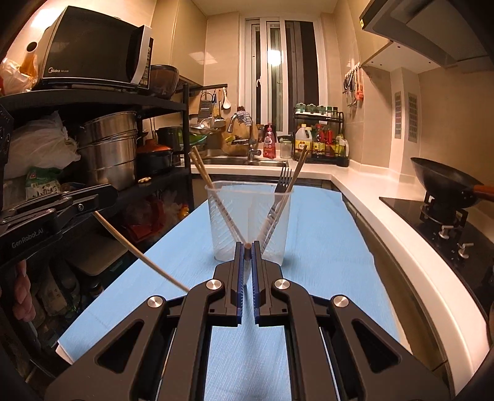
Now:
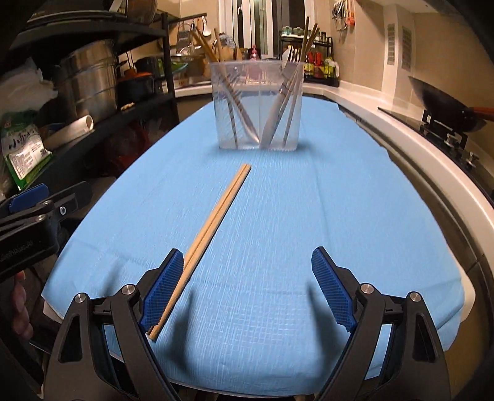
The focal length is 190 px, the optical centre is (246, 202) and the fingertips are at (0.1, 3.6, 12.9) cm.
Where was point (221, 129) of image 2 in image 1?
[216, 238]
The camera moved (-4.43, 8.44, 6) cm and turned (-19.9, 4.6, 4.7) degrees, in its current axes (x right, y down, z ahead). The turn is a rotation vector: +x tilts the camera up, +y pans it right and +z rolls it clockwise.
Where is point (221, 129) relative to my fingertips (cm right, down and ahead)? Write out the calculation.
Same point in image 1: (216, 238)
Lens distortion: too large to triangulate
Depth ≈ 30.7 cm
Right of the camera ≈ -4.3 cm
Down from the camera ≈ -12.5 cm
Offset = (right, down, depth) - fingertips = (-4.3, -12.5, 30.7) - (0.1, 3.6, 12.9) = (-4.4, -16.1, 17.8) cm
Would the fingertips close on that exact spot? no
